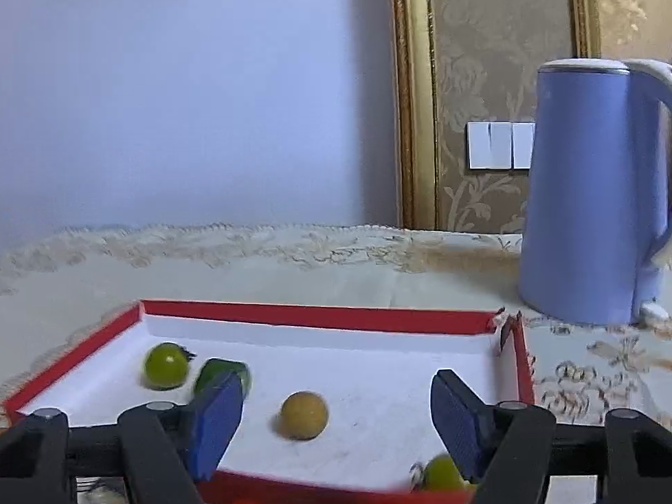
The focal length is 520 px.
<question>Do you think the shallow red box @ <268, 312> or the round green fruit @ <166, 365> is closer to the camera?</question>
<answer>The round green fruit.</answer>
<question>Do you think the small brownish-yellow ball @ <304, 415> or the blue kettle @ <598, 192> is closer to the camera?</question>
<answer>The small brownish-yellow ball.</answer>
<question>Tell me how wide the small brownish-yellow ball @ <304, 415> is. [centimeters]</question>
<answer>2.9 cm.</answer>
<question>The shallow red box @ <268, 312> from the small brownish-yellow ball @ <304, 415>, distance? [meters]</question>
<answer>0.137 m.</answer>
